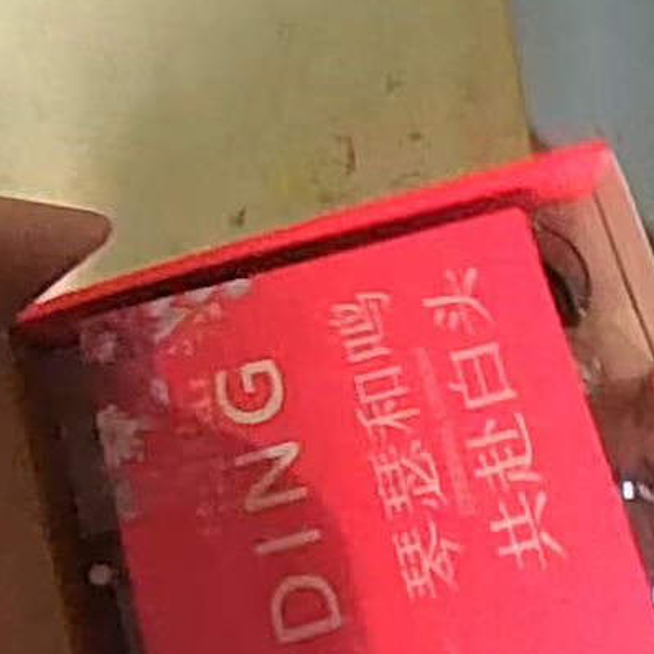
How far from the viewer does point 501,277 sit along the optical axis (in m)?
0.55

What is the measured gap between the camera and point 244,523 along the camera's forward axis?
0.52 m

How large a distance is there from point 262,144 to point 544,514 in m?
0.26

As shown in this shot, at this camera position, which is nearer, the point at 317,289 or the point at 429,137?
the point at 317,289

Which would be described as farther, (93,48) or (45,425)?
(93,48)

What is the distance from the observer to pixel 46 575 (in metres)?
0.53

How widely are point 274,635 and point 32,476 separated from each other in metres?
0.12

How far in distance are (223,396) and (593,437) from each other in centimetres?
15.7

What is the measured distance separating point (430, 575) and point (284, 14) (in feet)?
1.10

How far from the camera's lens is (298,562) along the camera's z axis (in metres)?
0.52

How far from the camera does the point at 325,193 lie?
2.218ft

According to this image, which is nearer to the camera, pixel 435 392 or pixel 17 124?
pixel 435 392

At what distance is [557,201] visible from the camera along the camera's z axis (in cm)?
56.1

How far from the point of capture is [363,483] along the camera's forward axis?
1.732 ft

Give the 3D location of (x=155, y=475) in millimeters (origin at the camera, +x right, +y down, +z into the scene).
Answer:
(-71, 60, 527)

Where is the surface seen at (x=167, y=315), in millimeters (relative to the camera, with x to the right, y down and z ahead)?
(-68, -5, 538)

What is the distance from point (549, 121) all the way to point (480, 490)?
0.93 m

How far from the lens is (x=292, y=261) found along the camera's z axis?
0.54 meters

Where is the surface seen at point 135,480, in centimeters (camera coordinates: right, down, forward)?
(-7.9, 6.2, 52.7)

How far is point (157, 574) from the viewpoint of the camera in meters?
0.52

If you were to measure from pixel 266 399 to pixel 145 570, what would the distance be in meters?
0.08
